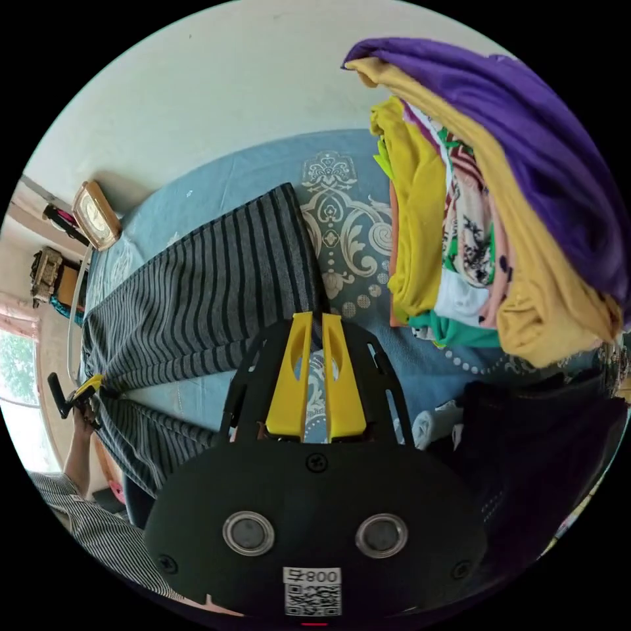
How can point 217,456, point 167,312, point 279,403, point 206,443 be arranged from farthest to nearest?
point 167,312, point 206,443, point 279,403, point 217,456

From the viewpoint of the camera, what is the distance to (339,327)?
10.4cm

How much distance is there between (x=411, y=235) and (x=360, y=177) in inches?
8.75

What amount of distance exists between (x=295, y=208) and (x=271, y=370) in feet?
0.679

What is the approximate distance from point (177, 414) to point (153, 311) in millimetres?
180

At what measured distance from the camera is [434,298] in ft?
0.260

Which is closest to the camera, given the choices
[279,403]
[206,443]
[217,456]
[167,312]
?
[217,456]

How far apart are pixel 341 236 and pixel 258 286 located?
11.5cm

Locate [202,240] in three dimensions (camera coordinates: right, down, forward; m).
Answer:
(-0.182, -0.128, 0.242)

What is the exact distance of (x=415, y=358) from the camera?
170 mm

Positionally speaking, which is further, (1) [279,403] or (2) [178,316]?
(2) [178,316]

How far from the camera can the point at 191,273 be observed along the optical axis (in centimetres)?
23.8

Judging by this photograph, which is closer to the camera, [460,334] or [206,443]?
[460,334]

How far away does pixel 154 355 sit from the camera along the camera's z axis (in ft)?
0.749

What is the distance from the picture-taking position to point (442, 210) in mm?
65

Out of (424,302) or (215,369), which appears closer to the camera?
(424,302)

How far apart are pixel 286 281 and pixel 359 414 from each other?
0.538 feet

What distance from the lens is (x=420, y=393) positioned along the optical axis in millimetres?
163

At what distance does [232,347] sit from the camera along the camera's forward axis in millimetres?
199

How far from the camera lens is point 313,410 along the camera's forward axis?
0.593 ft

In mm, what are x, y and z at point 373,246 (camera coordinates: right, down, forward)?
(65, -87, 198)

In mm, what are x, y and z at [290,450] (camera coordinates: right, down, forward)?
(-8, 39, 47)

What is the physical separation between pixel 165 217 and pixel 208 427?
0.445 metres
